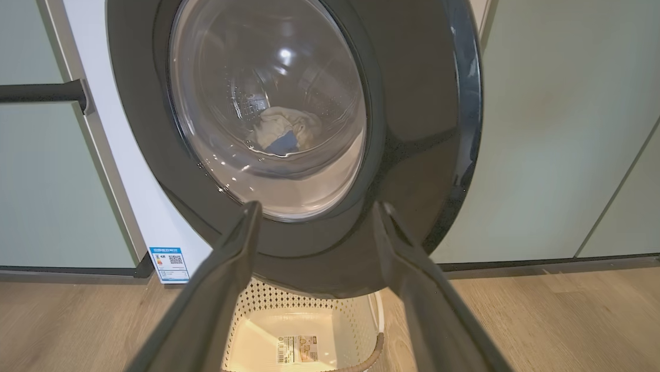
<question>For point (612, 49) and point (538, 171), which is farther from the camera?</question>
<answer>point (538, 171)</answer>
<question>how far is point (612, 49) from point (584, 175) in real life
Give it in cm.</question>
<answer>approximately 25.1 centimeters</answer>
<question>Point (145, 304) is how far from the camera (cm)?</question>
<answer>approximately 64.8 centimeters</answer>
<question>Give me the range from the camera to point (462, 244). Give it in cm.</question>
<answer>approximately 66.3 centimeters</answer>
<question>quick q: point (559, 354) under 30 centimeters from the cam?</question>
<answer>no</answer>
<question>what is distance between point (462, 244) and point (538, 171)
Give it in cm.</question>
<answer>approximately 21.5 centimeters</answer>
